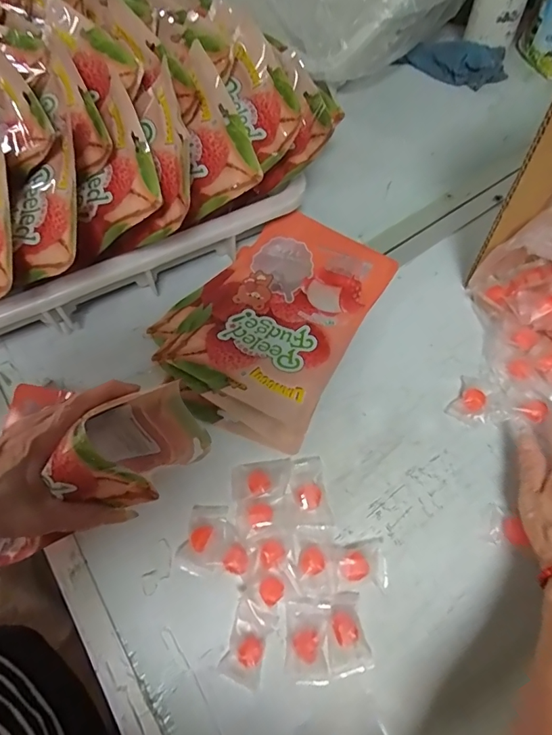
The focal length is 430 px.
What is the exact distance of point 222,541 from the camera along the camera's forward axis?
372mm

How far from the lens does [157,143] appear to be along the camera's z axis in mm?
403

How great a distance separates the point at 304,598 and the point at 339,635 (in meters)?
0.036

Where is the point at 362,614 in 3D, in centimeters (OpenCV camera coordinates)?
(6.9, 19.6, 34.6)

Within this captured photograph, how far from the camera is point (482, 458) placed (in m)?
0.397

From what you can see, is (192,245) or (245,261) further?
(245,261)

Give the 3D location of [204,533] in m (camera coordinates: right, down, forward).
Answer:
(-0.059, 0.138, 0.362)

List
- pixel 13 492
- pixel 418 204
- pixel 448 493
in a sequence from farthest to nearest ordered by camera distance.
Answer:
pixel 418 204, pixel 448 493, pixel 13 492

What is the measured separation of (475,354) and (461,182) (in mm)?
270

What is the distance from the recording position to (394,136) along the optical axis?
63.0cm

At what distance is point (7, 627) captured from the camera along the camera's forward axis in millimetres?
434

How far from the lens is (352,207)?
0.551 meters

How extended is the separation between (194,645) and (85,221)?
375 mm

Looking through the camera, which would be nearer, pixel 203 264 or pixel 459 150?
pixel 203 264

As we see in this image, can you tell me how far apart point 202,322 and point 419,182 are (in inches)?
14.39

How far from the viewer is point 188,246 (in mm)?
448

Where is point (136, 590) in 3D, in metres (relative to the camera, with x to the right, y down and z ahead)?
(-0.116, 0.184, 0.362)

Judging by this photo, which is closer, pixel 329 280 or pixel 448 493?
pixel 448 493

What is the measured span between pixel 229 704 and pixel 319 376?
27.0 centimetres

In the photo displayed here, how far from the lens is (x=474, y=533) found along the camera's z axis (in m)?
0.366

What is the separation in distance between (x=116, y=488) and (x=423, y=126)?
2.159 feet

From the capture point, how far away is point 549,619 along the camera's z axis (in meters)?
0.281

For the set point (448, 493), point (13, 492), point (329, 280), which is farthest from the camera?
point (329, 280)
